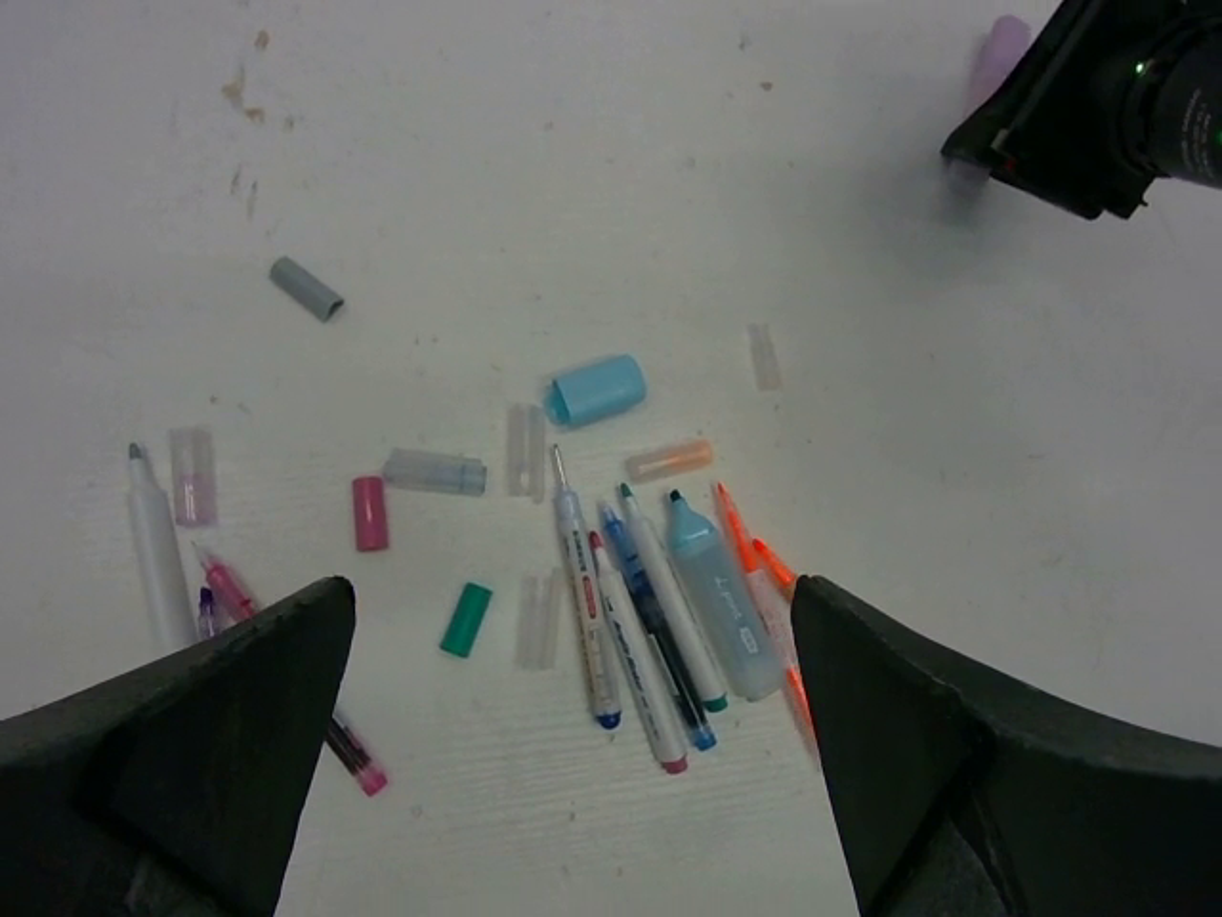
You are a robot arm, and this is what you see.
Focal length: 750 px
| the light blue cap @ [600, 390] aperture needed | 24 millimetres |
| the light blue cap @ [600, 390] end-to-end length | 47 millimetres |
